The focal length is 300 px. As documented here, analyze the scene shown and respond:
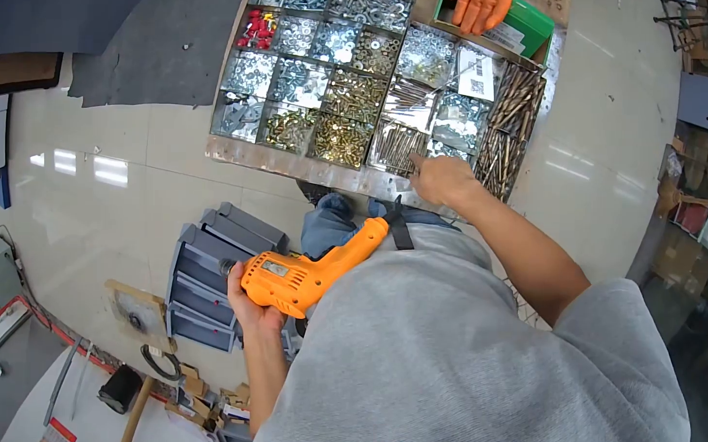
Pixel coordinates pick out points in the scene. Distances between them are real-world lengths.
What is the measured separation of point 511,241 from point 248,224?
3.654ft

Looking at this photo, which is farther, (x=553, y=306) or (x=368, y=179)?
(x=368, y=179)

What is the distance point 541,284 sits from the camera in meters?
0.310

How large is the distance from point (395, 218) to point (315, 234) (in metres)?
0.294

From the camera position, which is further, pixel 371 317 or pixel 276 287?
pixel 276 287

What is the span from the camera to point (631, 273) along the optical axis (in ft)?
4.801

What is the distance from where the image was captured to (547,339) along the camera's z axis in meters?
0.192

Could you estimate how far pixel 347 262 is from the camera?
1.400ft

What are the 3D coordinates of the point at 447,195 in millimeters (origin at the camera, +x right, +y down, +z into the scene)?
(133, -37, 413)

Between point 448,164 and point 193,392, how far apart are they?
223.3 centimetres

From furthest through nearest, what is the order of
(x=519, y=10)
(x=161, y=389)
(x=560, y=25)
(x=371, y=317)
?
(x=161, y=389) → (x=560, y=25) → (x=519, y=10) → (x=371, y=317)

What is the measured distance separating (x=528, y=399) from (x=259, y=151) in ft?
1.940

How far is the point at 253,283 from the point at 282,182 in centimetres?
86.7

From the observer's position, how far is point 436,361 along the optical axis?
19.5 cm

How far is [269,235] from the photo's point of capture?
49.77 inches

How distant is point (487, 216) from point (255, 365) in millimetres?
396

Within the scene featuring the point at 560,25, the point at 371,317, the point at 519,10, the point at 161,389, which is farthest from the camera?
the point at 161,389

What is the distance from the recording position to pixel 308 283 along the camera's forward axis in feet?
1.338

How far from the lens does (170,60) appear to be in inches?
42.57

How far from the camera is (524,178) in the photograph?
318.4 cm

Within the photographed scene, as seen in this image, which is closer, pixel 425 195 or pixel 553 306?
pixel 553 306

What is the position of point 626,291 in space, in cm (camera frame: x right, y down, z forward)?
(27.2, 7.1, 20.2)

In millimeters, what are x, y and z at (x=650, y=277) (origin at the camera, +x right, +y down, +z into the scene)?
(2121, 405, 1322)
